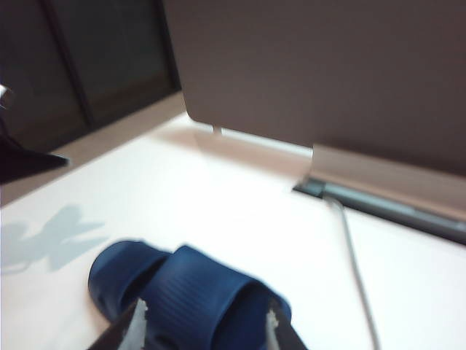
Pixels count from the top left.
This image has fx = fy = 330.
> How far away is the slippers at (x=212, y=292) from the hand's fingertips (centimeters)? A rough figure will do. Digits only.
27
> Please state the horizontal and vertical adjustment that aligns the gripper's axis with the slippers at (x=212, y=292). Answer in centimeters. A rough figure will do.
left 2 / down 21
